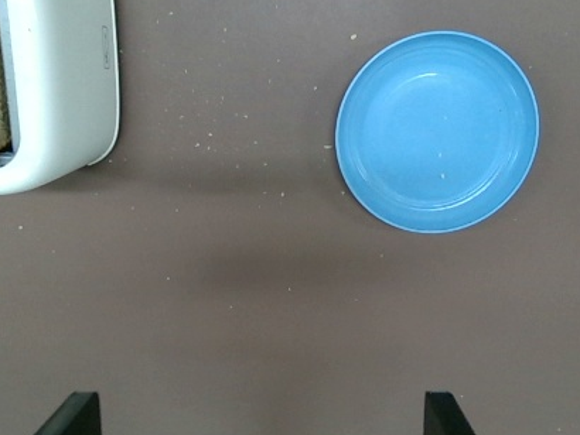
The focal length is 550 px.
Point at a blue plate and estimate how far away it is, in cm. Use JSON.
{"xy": [437, 133], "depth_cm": 55.0}
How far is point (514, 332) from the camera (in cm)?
61.4
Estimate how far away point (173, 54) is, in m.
0.54
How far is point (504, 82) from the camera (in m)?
0.53
